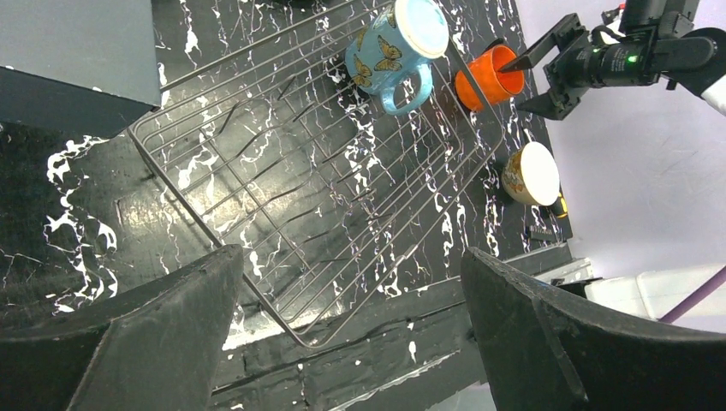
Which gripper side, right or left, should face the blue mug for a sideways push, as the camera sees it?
Right.
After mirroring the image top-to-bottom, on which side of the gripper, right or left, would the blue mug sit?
Right.
